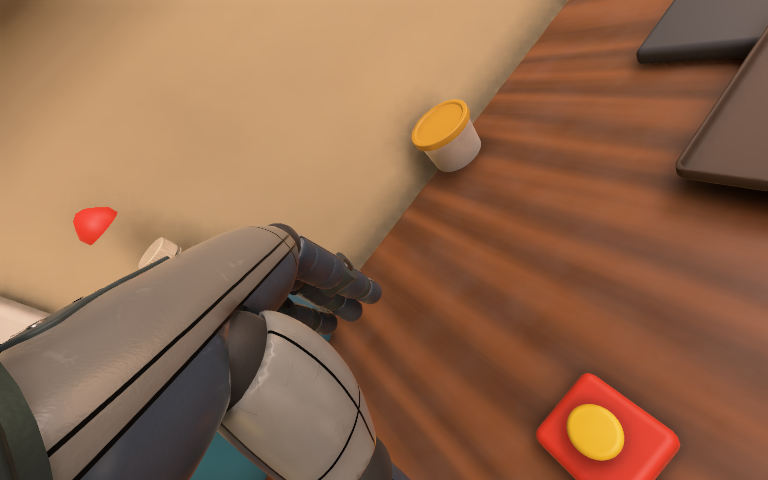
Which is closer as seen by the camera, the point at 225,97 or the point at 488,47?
the point at 225,97

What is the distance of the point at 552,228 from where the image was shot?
1.048ft

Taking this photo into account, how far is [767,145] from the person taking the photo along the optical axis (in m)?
0.236

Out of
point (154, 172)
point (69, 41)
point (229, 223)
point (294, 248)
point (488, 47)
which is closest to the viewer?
point (294, 248)

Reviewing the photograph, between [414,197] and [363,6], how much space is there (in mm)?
238

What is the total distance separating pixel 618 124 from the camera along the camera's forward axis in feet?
1.110

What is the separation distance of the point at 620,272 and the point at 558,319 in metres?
0.057

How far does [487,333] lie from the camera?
0.302 metres

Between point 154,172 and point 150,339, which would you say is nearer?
point 150,339

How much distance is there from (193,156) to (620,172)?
39.1 cm

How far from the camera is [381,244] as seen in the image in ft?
1.478

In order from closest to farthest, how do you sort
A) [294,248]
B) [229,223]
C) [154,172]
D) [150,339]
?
1. [150,339]
2. [294,248]
3. [154,172]
4. [229,223]

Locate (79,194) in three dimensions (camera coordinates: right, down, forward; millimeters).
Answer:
(-262, -39, 307)

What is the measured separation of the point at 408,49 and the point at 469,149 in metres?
0.144

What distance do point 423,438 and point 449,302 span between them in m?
0.118

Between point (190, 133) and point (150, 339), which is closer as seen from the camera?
point (150, 339)

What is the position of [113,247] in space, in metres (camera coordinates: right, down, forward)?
(-0.252, 0.007, 0.332)

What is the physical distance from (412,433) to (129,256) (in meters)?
0.306

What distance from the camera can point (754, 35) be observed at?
0.939 ft

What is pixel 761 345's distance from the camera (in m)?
0.201

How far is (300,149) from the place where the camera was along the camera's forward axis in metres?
0.400

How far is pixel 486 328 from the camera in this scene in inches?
11.99

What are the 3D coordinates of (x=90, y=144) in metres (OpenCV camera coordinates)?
(-0.247, -0.080, 0.301)
